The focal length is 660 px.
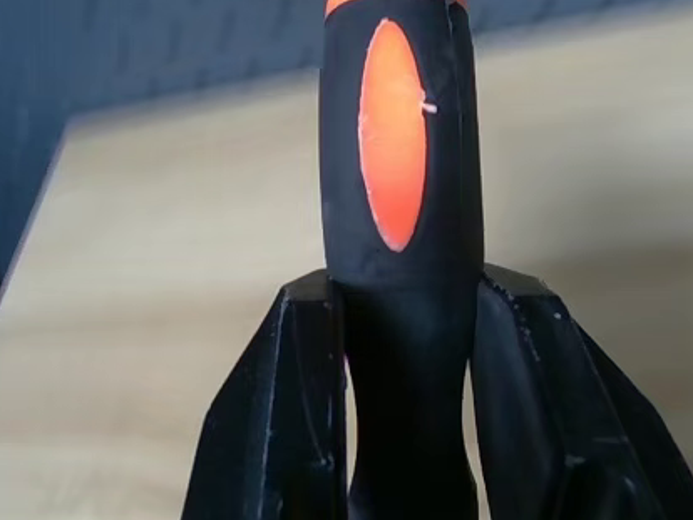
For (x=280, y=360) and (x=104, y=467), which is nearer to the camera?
(x=280, y=360)

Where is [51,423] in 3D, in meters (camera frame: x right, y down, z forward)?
(-0.105, 0.058, 0.235)

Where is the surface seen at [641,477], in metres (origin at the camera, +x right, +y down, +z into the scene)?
(0.029, 0.021, 0.064)

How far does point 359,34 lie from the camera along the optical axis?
9.0cm

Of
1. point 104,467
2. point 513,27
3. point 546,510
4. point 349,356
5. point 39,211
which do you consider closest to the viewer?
point 546,510

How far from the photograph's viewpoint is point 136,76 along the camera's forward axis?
29.8 centimetres

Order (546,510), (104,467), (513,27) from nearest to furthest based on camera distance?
(546,510)
(104,467)
(513,27)

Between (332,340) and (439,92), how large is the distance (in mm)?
36

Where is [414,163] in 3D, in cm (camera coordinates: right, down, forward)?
(0.9, -1.3, 8.7)

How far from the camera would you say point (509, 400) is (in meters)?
0.08

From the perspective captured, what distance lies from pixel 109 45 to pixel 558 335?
0.26 meters

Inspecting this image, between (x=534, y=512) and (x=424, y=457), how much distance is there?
0.03 metres

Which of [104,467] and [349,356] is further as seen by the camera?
[104,467]

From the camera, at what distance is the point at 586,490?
6.5 cm

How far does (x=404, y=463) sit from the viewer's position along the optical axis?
0.09 metres

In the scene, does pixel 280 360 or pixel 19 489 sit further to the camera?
pixel 19 489

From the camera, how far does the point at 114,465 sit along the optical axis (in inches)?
8.53

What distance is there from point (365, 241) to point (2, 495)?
0.20m

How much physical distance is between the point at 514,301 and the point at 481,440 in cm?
1.9

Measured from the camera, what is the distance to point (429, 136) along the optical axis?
0.286 ft

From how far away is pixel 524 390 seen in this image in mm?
74

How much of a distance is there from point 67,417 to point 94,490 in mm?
33

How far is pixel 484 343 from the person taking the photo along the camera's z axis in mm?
90
